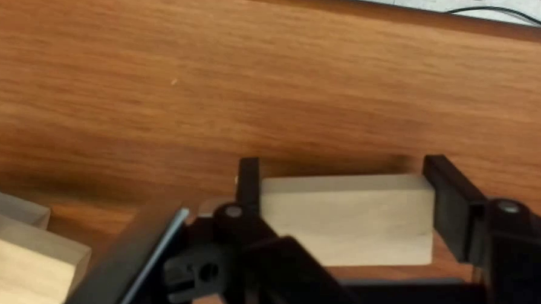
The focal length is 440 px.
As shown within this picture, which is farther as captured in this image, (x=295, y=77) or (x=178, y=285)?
(x=295, y=77)

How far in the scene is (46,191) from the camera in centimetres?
17.8

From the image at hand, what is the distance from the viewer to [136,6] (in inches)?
6.41

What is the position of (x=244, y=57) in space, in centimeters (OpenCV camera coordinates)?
(-1.0, -3.6, 16.5)

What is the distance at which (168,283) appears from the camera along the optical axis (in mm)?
111

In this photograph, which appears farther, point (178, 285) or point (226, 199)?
point (226, 199)

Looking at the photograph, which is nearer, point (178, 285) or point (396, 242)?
point (178, 285)

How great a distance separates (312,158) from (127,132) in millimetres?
72

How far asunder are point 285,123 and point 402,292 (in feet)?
0.289

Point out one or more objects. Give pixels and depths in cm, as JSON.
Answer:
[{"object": "cuboid", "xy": [355, 220], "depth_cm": 15.6}]

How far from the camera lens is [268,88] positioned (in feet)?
0.548

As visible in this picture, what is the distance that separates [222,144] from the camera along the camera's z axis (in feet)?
0.563

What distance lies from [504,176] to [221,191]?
10.9 cm

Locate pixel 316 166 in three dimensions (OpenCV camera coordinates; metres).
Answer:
(0.018, 0.006, 0.173)

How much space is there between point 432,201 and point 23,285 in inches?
5.37

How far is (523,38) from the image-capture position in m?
0.163

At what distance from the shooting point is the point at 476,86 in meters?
0.165

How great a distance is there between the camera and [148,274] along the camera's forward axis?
9.6cm
